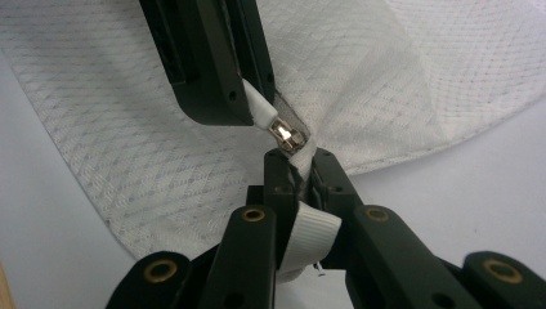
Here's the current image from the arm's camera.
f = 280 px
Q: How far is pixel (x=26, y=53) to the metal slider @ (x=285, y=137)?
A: 150 millimetres
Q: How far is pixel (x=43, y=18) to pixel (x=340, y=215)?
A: 186 millimetres
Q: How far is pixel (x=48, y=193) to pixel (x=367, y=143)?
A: 145 millimetres
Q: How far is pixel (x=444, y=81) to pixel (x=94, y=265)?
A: 208 millimetres
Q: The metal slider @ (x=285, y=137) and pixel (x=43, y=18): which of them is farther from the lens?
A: pixel (x=43, y=18)
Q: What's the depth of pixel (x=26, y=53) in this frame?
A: 143 millimetres
